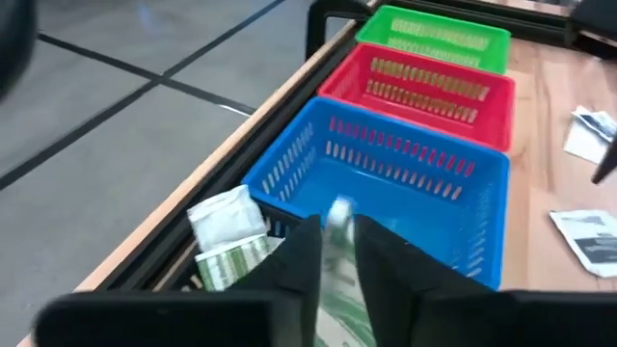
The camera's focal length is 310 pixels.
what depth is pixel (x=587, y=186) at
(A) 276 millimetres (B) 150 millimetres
A
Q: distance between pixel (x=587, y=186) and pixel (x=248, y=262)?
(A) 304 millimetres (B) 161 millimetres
A
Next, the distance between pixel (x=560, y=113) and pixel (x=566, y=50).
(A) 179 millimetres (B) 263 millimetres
A
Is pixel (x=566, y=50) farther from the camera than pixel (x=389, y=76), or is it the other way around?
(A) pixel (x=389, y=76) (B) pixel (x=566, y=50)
B
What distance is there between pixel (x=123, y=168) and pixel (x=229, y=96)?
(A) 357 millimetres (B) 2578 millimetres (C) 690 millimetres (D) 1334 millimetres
C
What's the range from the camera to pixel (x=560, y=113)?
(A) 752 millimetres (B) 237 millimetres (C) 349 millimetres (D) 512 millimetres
C
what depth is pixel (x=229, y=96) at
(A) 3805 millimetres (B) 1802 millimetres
B
